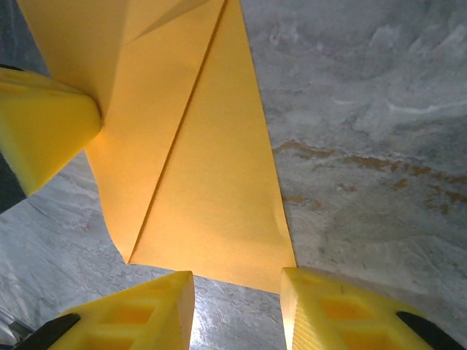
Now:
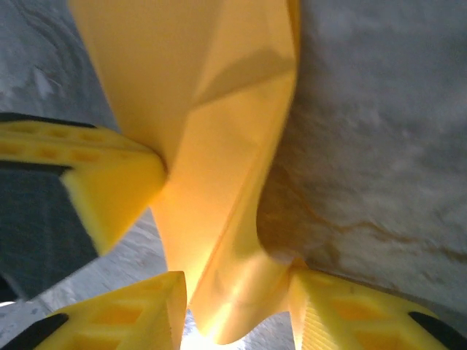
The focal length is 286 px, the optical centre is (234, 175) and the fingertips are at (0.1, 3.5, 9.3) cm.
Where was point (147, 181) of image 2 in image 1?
[81, 122]
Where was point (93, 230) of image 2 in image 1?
[17, 167]
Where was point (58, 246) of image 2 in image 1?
out of view
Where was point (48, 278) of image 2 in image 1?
out of view
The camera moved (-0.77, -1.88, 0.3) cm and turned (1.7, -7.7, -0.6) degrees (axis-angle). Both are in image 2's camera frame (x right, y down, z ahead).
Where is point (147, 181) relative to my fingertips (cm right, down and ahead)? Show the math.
Match in image 1: (81, 122)
Lens distortion: small
Corrected for the turn = (81, 122) rotated by (-1.7, 7.7, 0.6) degrees = (128, 132)
Disparity in y = 132 - 181 = -49 px
Pixels from centre = 132 - 175 = -43 px
Depth = (focal length · move down - pixels from centre · move ahead) / disparity = (286 · (-1.88) - (-43) · 0.3) / (-49) = (-537.68 - (-12.9)) / (-49) = -524.78 / (-49) = 10.7 cm
Right of the camera = (x - centre x) · depth / focal length = (147 - 234) · 10.7 / 286 = -3.3 cm
Down from the camera = (y - centre y) · depth / focal length = (181 - 175) · 10.7 / 286 = 0.2 cm
From the fingertips = (right, down, depth) - fingertips = (-3.3, 0.2, 10.7) - (0.1, 3.5, 9.3) = (-3.4, -3.3, 1.4) cm
Would closing now pinch that exact spot? no
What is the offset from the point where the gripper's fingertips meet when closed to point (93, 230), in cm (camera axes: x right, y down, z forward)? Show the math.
Match in image 1: (17, 167)
Lens distortion: small
Corrected for the turn = (17, 167) rotated by (-1.7, 7.7, 0.6) degrees = (72, 174)
Disparity in y = 174 - 230 = -56 px
Pixels from centre = 174 - 175 = -1 px
Depth = (focal length · move down - pixels from centre · move ahead) / disparity = (286 · (-1.88) - (-1) · 0.3) / (-56) = (-537.68 - (-0.3)) / (-56) = -537.38 / (-56) = 9.6 cm
Right of the camera = (x - centre x) · depth / focal length = (93 - 234) · 9.6 / 286 = -4.7 cm
Down from the camera = (y - centre y) · depth / focal length = (230 - 175) · 9.6 / 286 = 1.8 cm
From the fingertips = (right, down, depth) - fingertips = (-4.7, 1.8, 9.6) - (0.1, 3.5, 9.3) = (-4.8, -1.7, 0.3) cm
Would closing now pinch that exact spot? maybe
